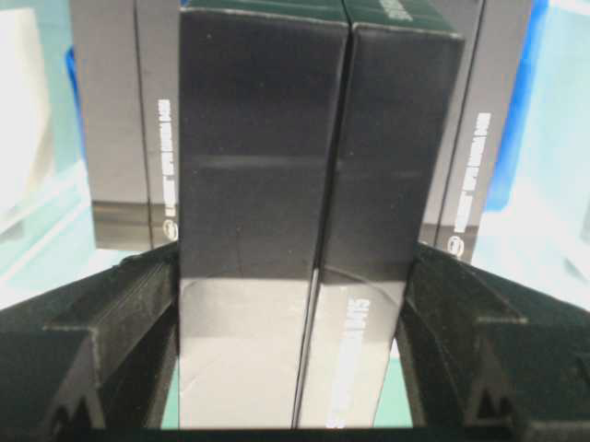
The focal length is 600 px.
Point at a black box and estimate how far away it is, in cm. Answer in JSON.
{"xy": [238, 318], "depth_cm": 14.1}
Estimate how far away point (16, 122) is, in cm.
31.8
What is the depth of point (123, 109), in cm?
29.0
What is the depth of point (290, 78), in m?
0.109
